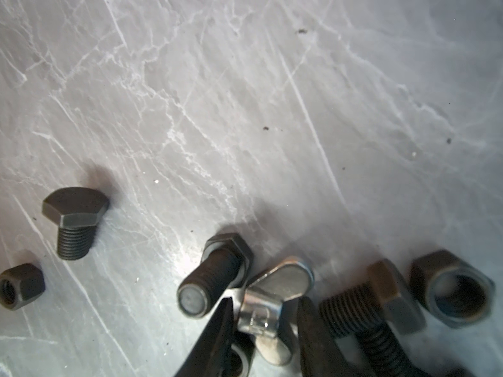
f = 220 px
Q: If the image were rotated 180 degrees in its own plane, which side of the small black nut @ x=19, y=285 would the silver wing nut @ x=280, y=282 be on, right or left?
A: left
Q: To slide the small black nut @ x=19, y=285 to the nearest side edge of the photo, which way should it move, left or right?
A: left
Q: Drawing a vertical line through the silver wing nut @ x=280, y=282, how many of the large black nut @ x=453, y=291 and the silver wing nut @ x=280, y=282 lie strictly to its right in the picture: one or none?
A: one
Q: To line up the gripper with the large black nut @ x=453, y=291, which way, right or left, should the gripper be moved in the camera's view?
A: right
